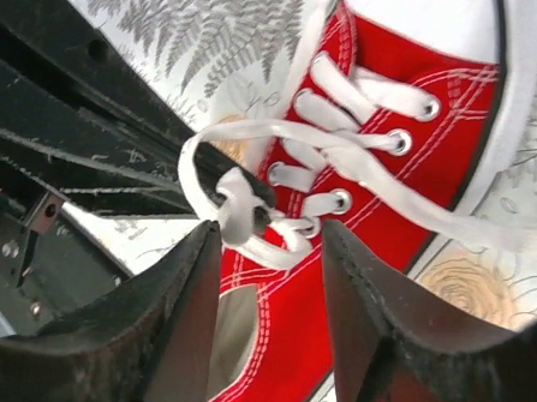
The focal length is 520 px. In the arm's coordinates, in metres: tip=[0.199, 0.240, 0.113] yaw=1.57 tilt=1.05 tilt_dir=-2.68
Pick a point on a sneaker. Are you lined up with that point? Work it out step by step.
Sneaker: at (382, 153)
Spot straight below the gripper: (373, 216)
Gap right in the image ~ 0.005 m
Gap up in the image ~ 0.024 m
Image right, in the arm's axes = (cos(yaw), sin(yaw)) = (cos(1.57), sin(1.57)) = (0.001, 1.000)
Image up, in the arm's axes = (-sin(yaw), cos(yaw)) = (-1.000, 0.001)
Move = gap right * image right + gap up * image up = 0.005 * (0.001, 1.000) + 0.024 * (-1.000, 0.001) = (-0.024, 0.005) m
Goal = tip + move = (0.199, 0.240) + (-0.024, 0.005) = (0.175, 0.245) m
Distance to move = sqrt((-0.024)**2 + 0.005**2) = 0.025 m
Lined up (within 0.02 m)? 0.025 >= 0.02, so no
